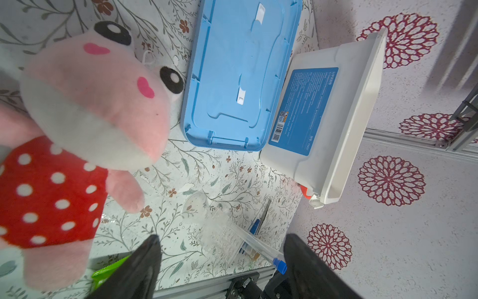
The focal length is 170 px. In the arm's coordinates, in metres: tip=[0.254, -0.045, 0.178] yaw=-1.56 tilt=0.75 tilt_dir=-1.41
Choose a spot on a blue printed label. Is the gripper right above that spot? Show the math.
Blue printed label: at (311, 82)
Where the gripper would land: (129, 152)
Gap right in the image ≈ 0.367 m
Gap up in the image ≈ 0.077 m
Image right, in the arm's axes = (cos(yaw), sin(yaw)) = (cos(-1.56), sin(-1.56)) = (0.011, -1.000)
Image up, in the arm's axes = (-sin(yaw), cos(yaw)) = (1.000, 0.011)
Move = gap right × image right + gap up × image up = 0.367 × (0.011, -1.000) + 0.077 × (1.000, 0.011) = (0.081, -0.366) m
Target = tip + move = (0.254, -0.045) + (0.081, -0.366) = (0.335, -0.411) m
Length of the move = √(0.081² + (-0.366)²) = 0.375 m
Lined up (within 0.02 m)? 0.375 ≥ 0.02, so no
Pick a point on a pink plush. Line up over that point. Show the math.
Pink plush: at (97, 101)
Where the gripper would land: (129, 152)
Gap right in the image ≈ -0.030 m
Gap up in the image ≈ 0.068 m
Image right, in the arm's axes = (cos(yaw), sin(yaw)) = (cos(-1.56), sin(-1.56)) = (0.011, -1.000)
Image up, in the arm's axes = (-sin(yaw), cos(yaw)) = (1.000, 0.011)
Move = gap right × image right + gap up × image up = -0.030 × (0.011, -1.000) + 0.068 × (1.000, 0.011) = (0.068, 0.031) m
Target = tip + move = (0.254, -0.045) + (0.068, 0.031) = (0.322, -0.014) m
Length of the move = √(0.068² + 0.031²) = 0.075 m
Lined up before the move (within 0.02 m)? 0.075 ≥ 0.02, so no
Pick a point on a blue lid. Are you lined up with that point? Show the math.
Blue lid: at (246, 30)
Where the gripper would land: (129, 152)
Gap right in the image ≈ 0.214 m
Gap up in the image ≈ 0.157 m
Image right, in the arm's axes = (cos(yaw), sin(yaw)) = (cos(-1.56), sin(-1.56)) = (0.011, -1.000)
Image up, in the arm's axes = (-sin(yaw), cos(yaw)) = (1.000, 0.011)
Move = gap right × image right + gap up × image up = 0.214 × (0.011, -1.000) + 0.157 × (1.000, 0.011) = (0.159, -0.212) m
Target = tip + move = (0.254, -0.045) + (0.159, -0.212) = (0.413, -0.257) m
Length of the move = √(0.159² + (-0.212)²) = 0.265 m
Lined up (within 0.02 m)? 0.265 ≥ 0.02, so no
